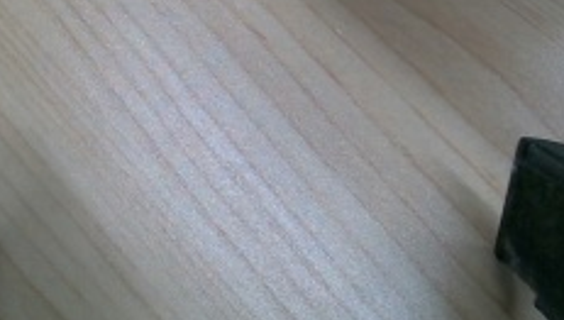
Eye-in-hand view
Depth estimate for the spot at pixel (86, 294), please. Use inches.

3.5

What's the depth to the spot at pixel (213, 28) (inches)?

4.6

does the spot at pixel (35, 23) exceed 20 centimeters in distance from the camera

no

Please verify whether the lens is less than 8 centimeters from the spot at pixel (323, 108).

no

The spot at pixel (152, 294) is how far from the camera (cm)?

9.2

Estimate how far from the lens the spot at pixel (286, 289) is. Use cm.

9.6

